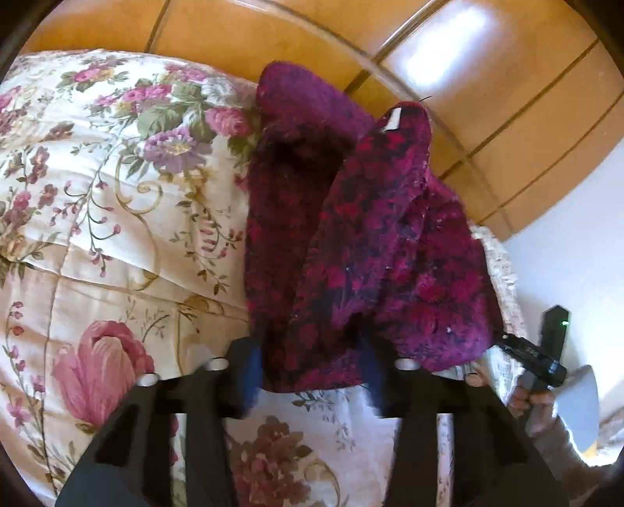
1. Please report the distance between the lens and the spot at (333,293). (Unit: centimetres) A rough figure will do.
10
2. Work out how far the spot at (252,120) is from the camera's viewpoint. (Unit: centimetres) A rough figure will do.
22
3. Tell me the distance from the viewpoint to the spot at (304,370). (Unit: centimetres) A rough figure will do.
11
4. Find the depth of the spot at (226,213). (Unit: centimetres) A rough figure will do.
16
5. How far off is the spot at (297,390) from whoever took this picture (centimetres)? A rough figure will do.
11
